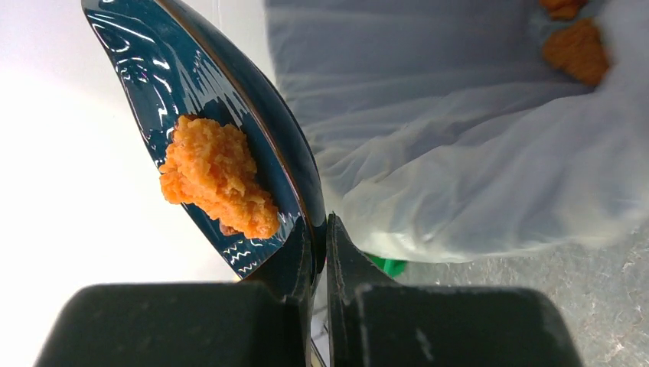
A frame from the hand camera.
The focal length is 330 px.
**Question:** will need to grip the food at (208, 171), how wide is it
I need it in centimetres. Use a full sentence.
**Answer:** The food at (208, 171) measures 5.1 centimetres across.

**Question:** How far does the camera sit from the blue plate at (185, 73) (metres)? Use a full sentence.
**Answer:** The camera is separated from the blue plate at (185, 73) by 0.145 metres.

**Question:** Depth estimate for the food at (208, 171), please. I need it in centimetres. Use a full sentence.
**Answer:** The estimated depth of the food at (208, 171) from the camera is 14.4 centimetres.

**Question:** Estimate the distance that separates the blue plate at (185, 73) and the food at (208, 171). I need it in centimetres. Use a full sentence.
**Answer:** Between the blue plate at (185, 73) and the food at (208, 171), the distance is 4.5 centimetres.

